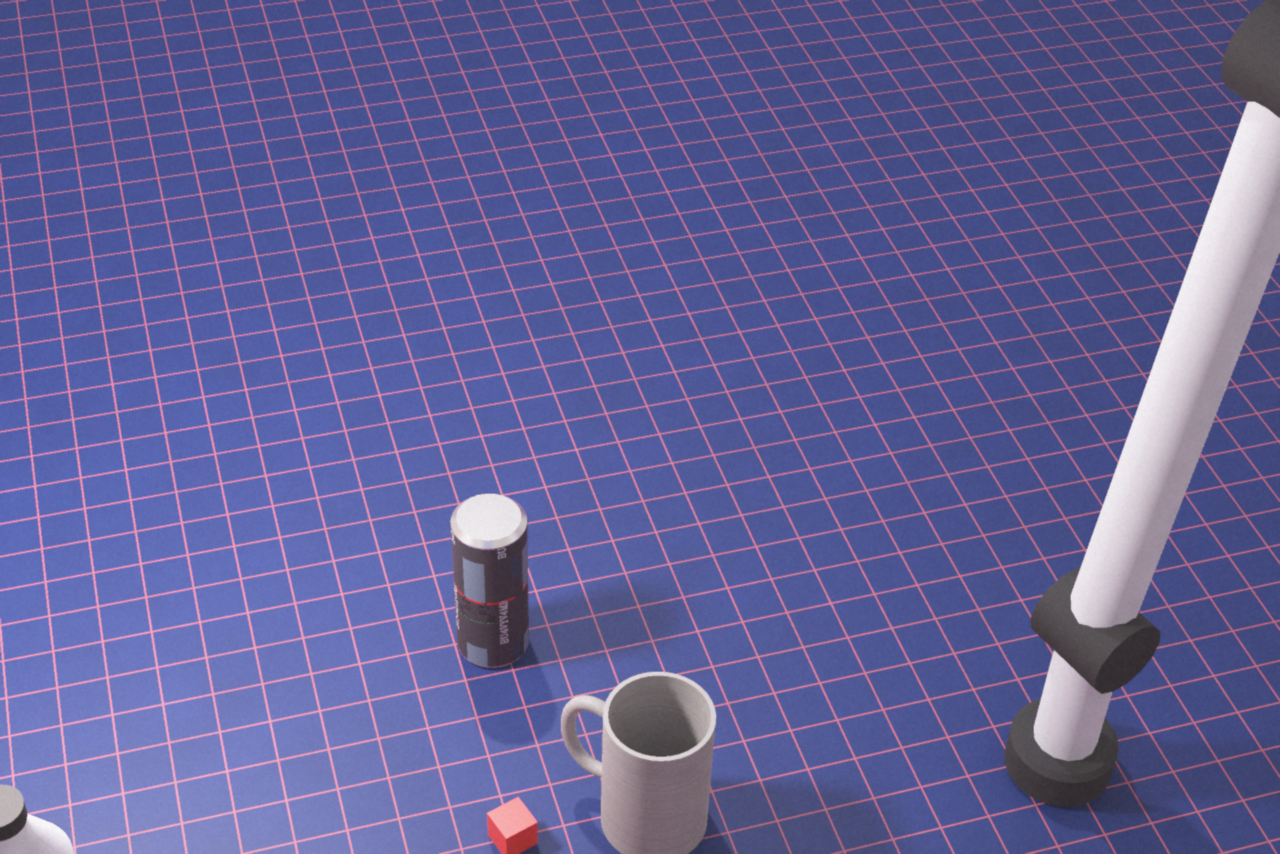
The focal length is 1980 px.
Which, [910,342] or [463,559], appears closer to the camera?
[463,559]

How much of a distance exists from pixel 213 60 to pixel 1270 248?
125.6 cm

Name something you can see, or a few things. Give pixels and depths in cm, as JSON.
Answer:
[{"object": "can", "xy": [490, 579], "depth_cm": 137.7}]

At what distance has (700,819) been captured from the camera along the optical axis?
132.0cm

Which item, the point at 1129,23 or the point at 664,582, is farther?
the point at 1129,23

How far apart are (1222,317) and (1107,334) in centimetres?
64.3

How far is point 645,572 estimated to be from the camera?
152.0 centimetres

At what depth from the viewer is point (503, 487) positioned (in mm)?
1583

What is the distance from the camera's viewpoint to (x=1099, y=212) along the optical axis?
1.875 metres

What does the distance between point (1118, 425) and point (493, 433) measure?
523 millimetres

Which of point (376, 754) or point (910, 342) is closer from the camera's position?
point (376, 754)

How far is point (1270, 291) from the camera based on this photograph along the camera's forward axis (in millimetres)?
1794

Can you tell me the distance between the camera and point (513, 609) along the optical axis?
1407mm

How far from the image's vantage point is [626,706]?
1.312 meters

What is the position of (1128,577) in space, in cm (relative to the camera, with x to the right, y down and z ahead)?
(30.5, 9.4, 123.5)

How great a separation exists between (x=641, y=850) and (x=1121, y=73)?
3.607 ft

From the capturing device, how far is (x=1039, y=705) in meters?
1.390

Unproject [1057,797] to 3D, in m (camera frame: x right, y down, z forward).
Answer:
(0.287, 0.255, 1.359)
